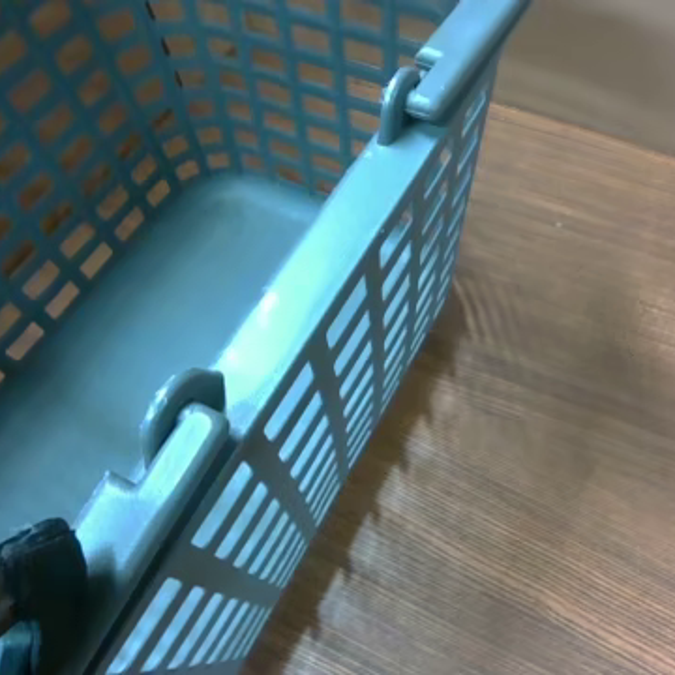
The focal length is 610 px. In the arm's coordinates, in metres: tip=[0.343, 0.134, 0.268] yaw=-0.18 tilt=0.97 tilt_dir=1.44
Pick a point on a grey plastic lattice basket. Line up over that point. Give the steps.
Grey plastic lattice basket: pixel (34, 134)
Where the gripper would land: (430, 643)
Error right in the image ≈ -0.222 m
Error up in the image ≈ 0.255 m
Image right, in the arm's axes = (cos(yaw), sin(yaw)) = (cos(-0.18), sin(-0.18)) = (0.984, -0.179)
Image up, in the arm's axes = (-sin(yaw), cos(yaw)) = (0.179, 0.984)
Move = error right · image right + error up · image up = -0.222 · (0.984, -0.179) + 0.255 · (0.179, 0.984) = (-0.173, 0.291) m
New position = tip + move = (0.343, 0.134) + (-0.173, 0.291) = (0.170, 0.425) m
Distance to move = √((-0.173)² + 0.291²) = 0.339 m
Lined up to begin with (within 0.02 m)? 0.339 ≥ 0.02, so no
